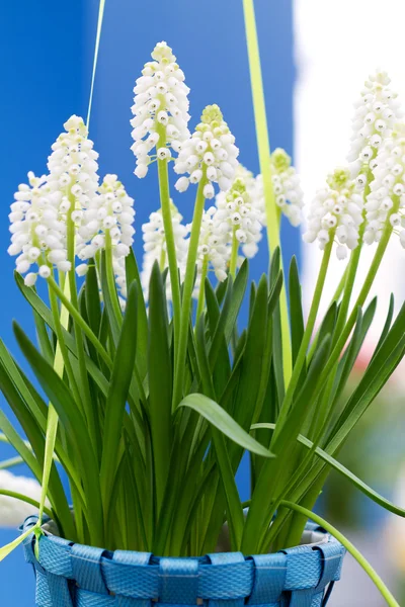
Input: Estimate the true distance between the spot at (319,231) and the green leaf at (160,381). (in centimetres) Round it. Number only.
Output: 8
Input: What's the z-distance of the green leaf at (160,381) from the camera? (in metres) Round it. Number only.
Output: 0.41
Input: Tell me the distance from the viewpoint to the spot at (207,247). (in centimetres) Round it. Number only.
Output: 51
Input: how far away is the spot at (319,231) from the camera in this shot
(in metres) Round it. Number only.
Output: 0.42
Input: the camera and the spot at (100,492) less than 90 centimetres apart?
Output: yes
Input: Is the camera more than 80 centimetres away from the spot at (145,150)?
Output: no
